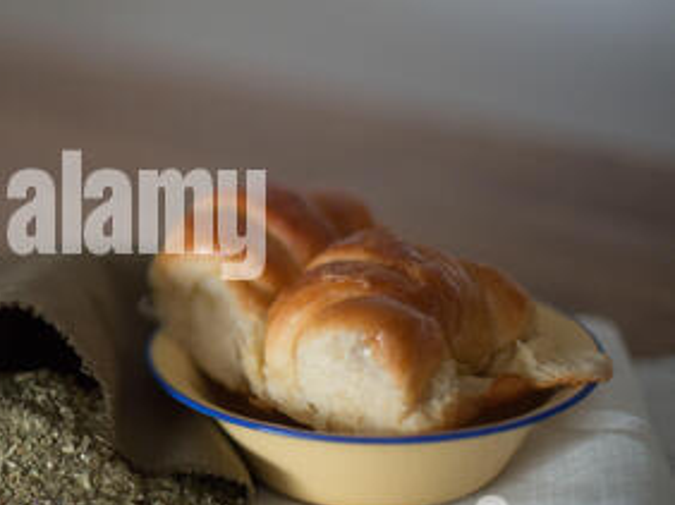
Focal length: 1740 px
which farther the burlap pouch or the yellow enamel bowl - the burlap pouch
